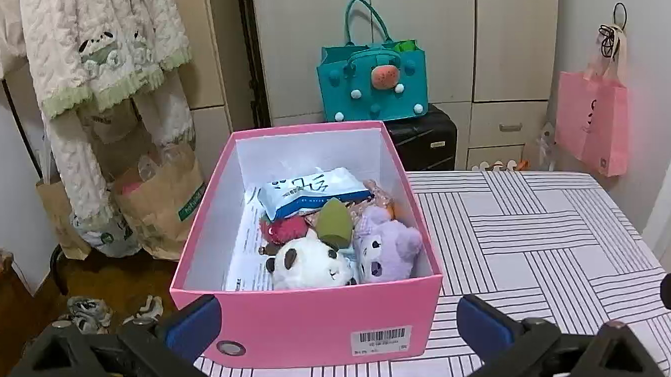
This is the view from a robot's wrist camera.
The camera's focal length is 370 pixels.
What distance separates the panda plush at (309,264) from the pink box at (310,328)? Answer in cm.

Somewhere around 7.1 cm.

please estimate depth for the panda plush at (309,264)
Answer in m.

It's roughly 0.339 m from the lens.

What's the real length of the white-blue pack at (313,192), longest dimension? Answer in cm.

It's about 12.2 cm long.

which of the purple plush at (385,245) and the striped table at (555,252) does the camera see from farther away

I think the striped table.

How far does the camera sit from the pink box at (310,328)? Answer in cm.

About 28.2 cm from the camera.

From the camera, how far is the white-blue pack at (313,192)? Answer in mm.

I'd estimate 423 mm.

